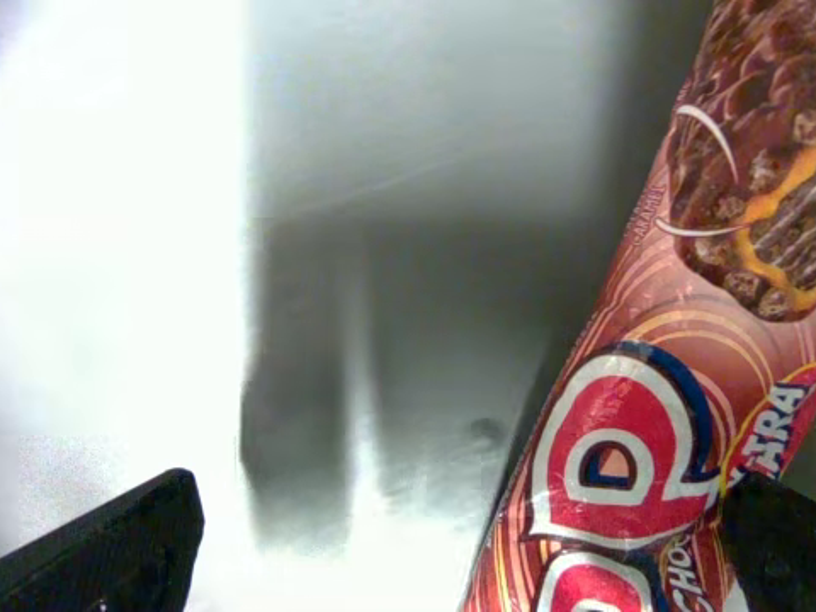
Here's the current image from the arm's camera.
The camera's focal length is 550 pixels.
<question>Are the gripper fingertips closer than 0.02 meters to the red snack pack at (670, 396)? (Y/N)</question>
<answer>N</answer>
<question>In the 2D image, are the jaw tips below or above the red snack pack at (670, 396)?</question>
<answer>below</answer>
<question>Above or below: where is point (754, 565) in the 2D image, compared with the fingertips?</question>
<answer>below</answer>
